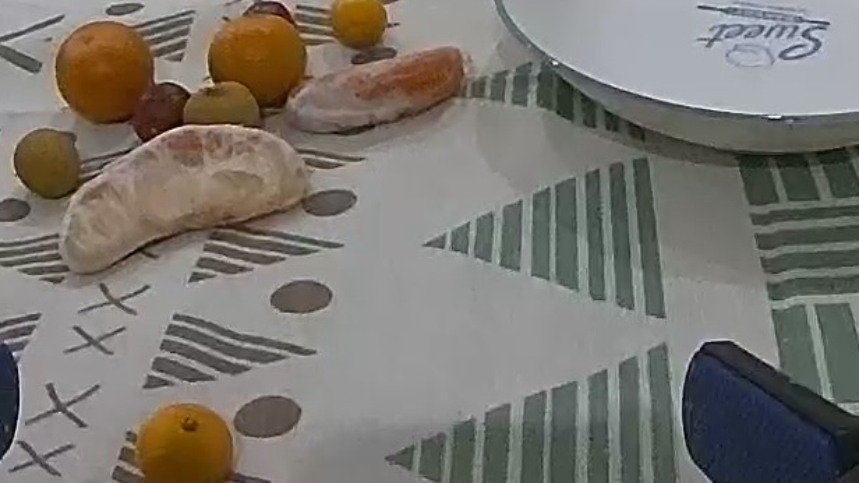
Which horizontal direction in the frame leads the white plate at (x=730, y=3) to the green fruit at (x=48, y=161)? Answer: left
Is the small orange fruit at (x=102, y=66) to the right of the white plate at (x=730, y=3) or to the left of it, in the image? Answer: left
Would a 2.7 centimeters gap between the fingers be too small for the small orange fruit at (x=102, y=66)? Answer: Yep
